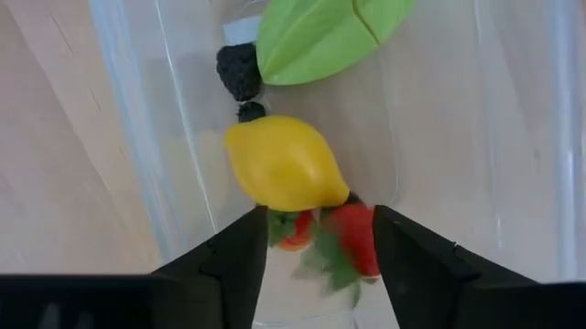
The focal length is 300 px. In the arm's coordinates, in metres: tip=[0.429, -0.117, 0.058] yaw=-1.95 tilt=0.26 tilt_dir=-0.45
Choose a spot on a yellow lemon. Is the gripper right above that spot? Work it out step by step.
Yellow lemon: pixel (285, 164)
Spot straight below the gripper: (318, 207)
Offset right in the picture ≈ -0.014 m
Offset up in the picture ≈ 0.019 m
Picture right, in the arm's axes = (cos(yaw), sin(yaw)) = (cos(-1.95), sin(-1.95)) = (-0.370, -0.929)
Picture up, in the arm's axes = (-sin(yaw), cos(yaw)) = (0.929, -0.370)
Move = offset right × picture right + offset up × picture up = -0.014 × (-0.370, -0.929) + 0.019 × (0.929, -0.370) = (0.023, 0.006) m
Target = tip + move = (0.429, -0.117) + (0.023, 0.006) = (0.452, -0.111) m
Distance to move = √(0.023² + 0.006²) = 0.024 m
Lined up (within 0.02 m)? 0.024 ≥ 0.02, so no
